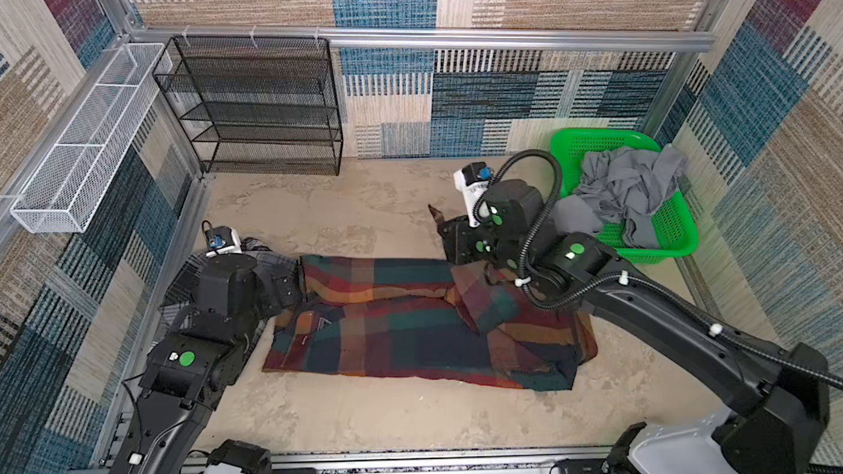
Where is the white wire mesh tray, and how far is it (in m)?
(66, 192), 0.717 m
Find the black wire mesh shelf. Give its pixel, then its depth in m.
(249, 105), 1.130 m
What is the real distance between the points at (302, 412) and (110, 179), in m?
0.521
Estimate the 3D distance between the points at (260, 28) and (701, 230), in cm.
104.7
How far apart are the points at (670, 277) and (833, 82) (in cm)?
47.9
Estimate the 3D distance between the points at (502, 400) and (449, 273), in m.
0.282
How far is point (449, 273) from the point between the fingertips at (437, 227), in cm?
7.9
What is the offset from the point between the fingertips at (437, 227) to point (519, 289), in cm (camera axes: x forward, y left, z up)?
-21.0, -8.3, -6.5
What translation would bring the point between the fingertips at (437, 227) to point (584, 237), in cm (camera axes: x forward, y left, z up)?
-21.1, -16.2, -0.2
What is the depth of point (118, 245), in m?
0.927
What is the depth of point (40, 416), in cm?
72.1
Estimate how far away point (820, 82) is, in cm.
71.7
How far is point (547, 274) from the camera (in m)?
0.540
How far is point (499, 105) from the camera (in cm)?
115.3
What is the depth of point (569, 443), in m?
0.809
